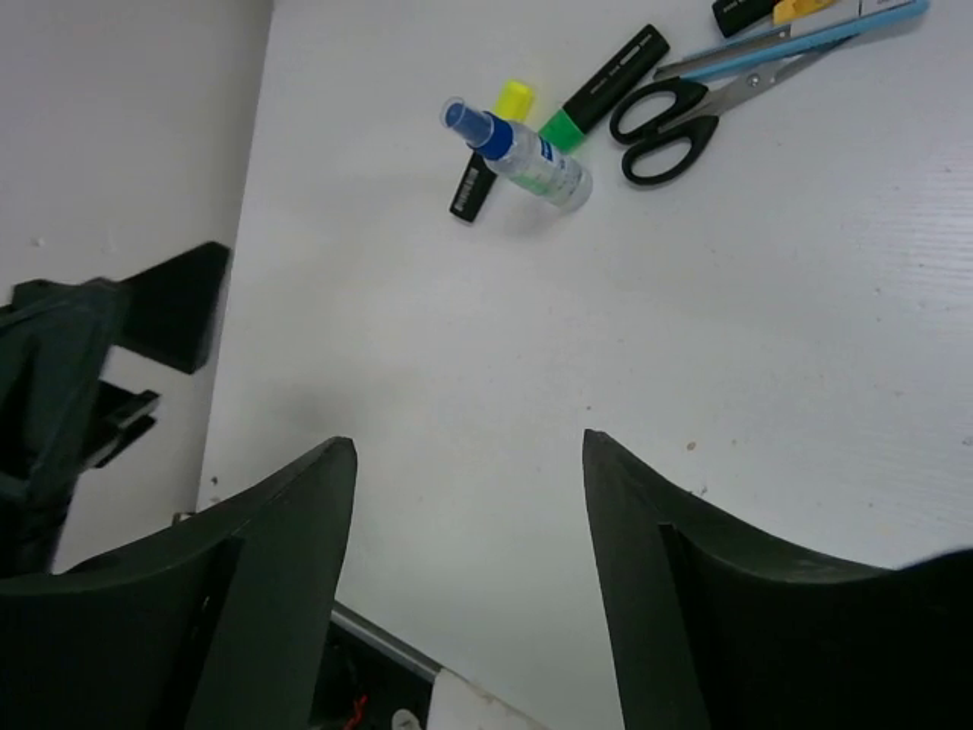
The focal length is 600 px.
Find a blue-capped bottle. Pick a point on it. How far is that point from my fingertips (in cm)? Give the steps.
Where the fingertips would meet: pixel (468, 447), depth ~ 14.9 cm
Blue-capped bottle: pixel (511, 148), depth ~ 33.5 cm
Forward = object depth - fingertip depth = 33.5 - 14.9 = 18.6 cm
Right of the fingertips ~ 1.8 cm
Down from the fingertips ~ -14.3 cm
Straight-line distance = sqrt(forward**2 + right**2 + down**2) = sqrt(18.6**2 + 1.8**2 + (-14.3)**2) = 23.5 cm
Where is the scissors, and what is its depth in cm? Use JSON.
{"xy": [690, 120], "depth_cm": 35.8}
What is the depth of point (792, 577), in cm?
6.1
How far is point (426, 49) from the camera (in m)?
0.506
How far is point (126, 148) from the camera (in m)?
0.606
